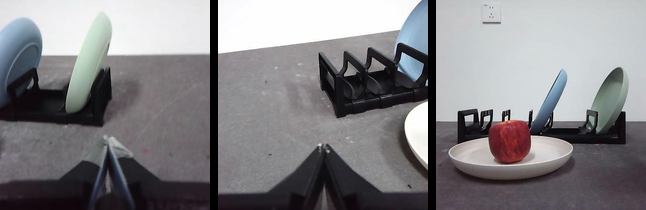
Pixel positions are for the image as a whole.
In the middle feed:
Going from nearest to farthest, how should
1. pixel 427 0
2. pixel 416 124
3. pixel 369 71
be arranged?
1. pixel 416 124
2. pixel 427 0
3. pixel 369 71

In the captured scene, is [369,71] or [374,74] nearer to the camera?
[374,74]

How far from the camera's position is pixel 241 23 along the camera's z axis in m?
0.695

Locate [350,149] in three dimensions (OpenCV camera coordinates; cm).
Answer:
(3.9, 6.2, 30.2)

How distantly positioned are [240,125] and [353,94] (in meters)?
0.200

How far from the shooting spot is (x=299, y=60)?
2.038 feet

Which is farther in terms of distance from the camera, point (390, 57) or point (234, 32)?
point (234, 32)

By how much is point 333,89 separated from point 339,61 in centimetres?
24.0

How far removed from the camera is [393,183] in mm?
251

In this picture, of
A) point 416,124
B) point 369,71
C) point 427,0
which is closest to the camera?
point 416,124

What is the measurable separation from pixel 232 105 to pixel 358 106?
240 mm

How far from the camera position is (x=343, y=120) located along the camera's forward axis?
1.183 ft

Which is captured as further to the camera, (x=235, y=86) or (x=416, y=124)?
(x=235, y=86)

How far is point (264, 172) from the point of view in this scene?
27.6cm

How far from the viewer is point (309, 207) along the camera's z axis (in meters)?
0.082

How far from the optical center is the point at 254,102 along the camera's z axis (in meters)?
0.426

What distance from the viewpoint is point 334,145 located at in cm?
31.0

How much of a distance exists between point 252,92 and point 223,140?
15.5 cm

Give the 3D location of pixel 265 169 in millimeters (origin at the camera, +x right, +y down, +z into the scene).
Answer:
(-74, 83, 280)

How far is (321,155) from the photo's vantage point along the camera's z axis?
0.112m

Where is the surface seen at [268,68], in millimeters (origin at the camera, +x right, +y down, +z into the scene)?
(-143, -95, 575)

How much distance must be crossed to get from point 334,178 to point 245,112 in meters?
0.343

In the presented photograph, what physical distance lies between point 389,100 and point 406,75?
0.298 ft
